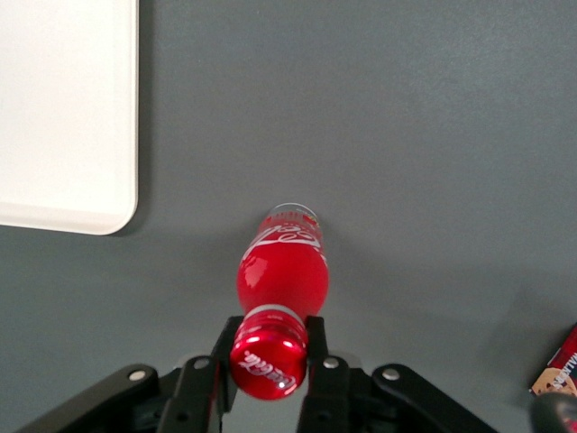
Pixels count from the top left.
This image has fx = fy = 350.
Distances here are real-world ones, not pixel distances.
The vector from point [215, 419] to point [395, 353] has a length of 26 cm.
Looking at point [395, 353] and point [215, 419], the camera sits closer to point [215, 419].
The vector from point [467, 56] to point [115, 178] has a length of 30 cm.
